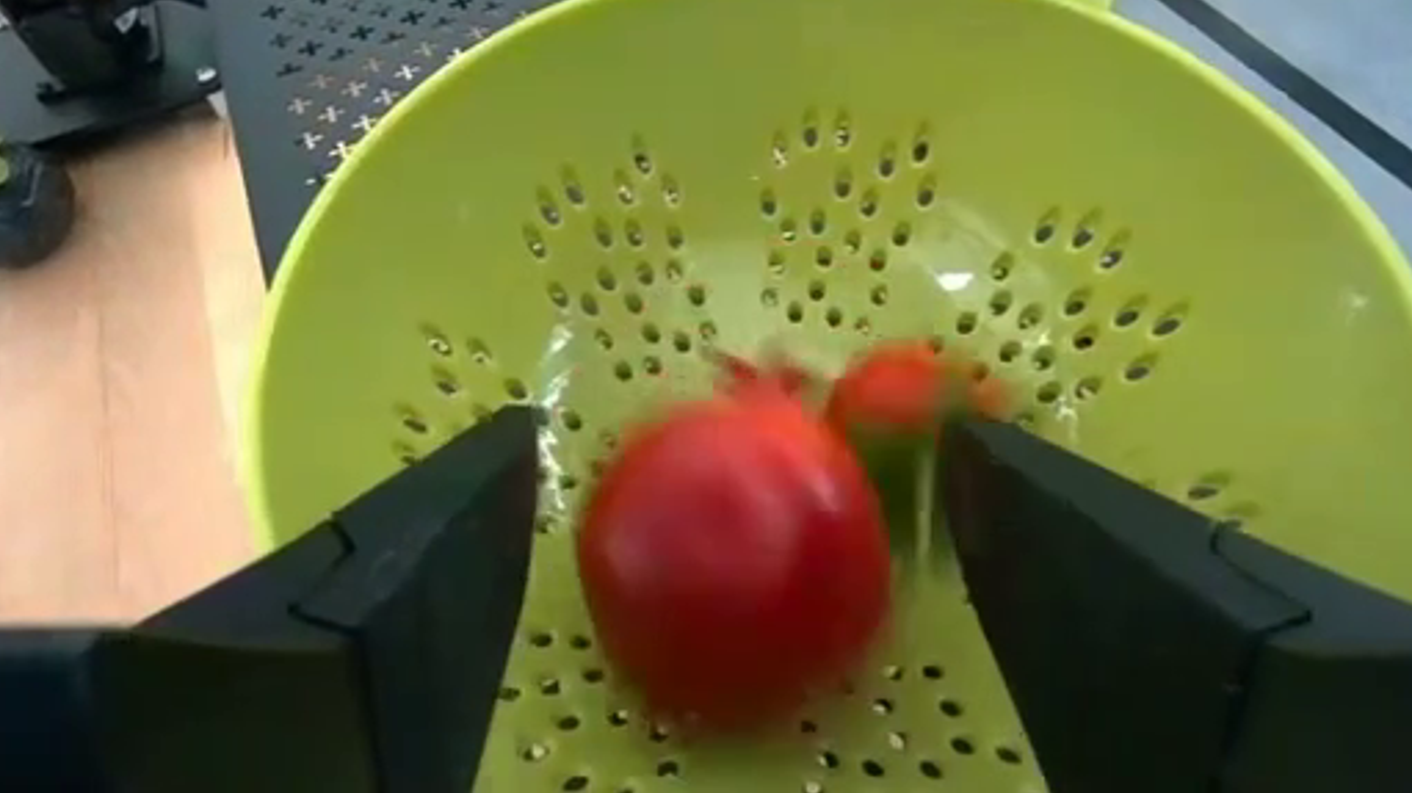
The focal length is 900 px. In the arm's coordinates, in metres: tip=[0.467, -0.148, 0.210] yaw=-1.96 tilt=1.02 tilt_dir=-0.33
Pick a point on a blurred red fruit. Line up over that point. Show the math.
Blurred red fruit: pixel (736, 565)
Spot straight below the gripper: (751, 490)
Offset right in the picture ~ -0.002 m
Offset up in the picture ~ -0.007 m
Picture right, in the arm's axes = (cos(yaw), sin(yaw)) = (cos(-1.96), sin(-1.96)) = (-0.379, -0.925)
Picture up, in the arm's axes = (-sin(yaw), cos(yaw)) = (0.925, -0.379)
Move = offset right * picture right + offset up * picture up = -0.002 * (-0.379, -0.925) + (-0.007) * (0.925, -0.379) = (-0.006, 0.005) m
Target = tip + move = (0.467, -0.148) + (-0.006, 0.005) = (0.461, -0.143) m
Distance to move = sqrt((-0.006)**2 + 0.005**2) = 0.008 m
Lined up before moving (within 0.02 m)? 0.008 < 0.02, so yes
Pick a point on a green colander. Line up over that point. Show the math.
Green colander: pixel (1222, 330)
Spot straight below the gripper: (751, 490)
Offset right in the picture ~ 0.074 m
Offset up in the picture ~ 0.029 m
Picture right, in the arm's axes = (cos(yaw), sin(yaw)) = (cos(-1.96), sin(-1.96)) = (-0.379, -0.925)
Picture up, in the arm's axes = (-sin(yaw), cos(yaw)) = (0.925, -0.379)
Move = offset right * picture right + offset up * picture up = 0.074 * (-0.379, -0.925) + 0.029 * (0.925, -0.379) = (-0.001, -0.079) m
Target = tip + move = (0.467, -0.148) + (-0.001, -0.079) = (0.466, -0.227) m
Distance to move = sqrt((-0.001)**2 + (-0.079)**2) = 0.079 m
Lined up before moving (within 0.02 m)? 0.079 >= 0.02, so no
